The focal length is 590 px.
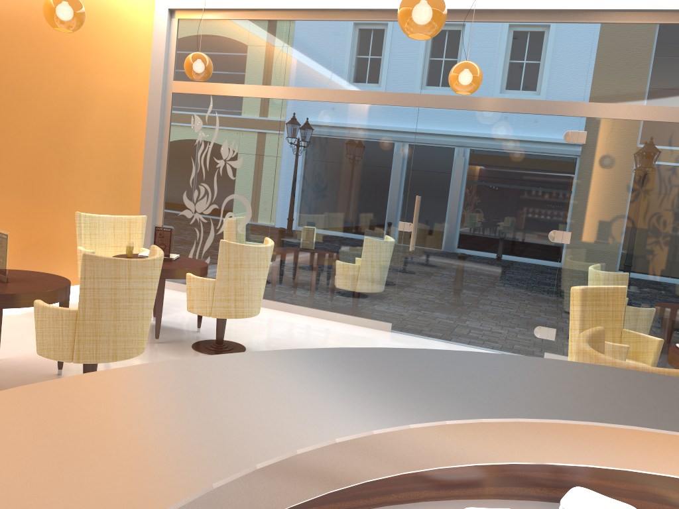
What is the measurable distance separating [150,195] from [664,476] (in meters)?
7.01

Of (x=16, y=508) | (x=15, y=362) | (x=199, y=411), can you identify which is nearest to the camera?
(x=16, y=508)

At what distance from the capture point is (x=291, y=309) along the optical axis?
23.1ft

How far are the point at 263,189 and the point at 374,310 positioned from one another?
1970 mm

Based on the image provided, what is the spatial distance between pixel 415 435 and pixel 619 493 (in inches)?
26.8

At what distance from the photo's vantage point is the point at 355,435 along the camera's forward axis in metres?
1.05

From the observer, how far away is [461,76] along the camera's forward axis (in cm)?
512

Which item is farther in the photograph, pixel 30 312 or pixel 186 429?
pixel 30 312

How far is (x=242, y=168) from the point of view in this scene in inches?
281

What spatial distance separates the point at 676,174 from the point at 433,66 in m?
2.62

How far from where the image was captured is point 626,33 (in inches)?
221

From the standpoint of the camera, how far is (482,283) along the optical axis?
246 inches

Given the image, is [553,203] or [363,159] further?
[363,159]

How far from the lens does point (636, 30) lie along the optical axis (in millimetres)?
5588

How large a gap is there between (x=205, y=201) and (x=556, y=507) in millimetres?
6438

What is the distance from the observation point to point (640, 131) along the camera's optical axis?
5635 millimetres

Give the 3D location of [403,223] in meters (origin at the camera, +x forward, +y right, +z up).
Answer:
(6.49, 0.71, 0.35)

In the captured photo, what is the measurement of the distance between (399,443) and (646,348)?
4127mm

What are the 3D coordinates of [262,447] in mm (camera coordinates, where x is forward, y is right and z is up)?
(962, -126, -316)

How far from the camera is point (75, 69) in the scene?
6.32m

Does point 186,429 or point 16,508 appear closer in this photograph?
point 16,508

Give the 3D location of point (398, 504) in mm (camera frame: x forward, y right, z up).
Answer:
(1371, 138, -582)

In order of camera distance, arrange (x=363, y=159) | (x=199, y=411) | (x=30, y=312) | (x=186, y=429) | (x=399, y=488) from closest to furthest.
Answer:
1. (x=186, y=429)
2. (x=199, y=411)
3. (x=399, y=488)
4. (x=30, y=312)
5. (x=363, y=159)
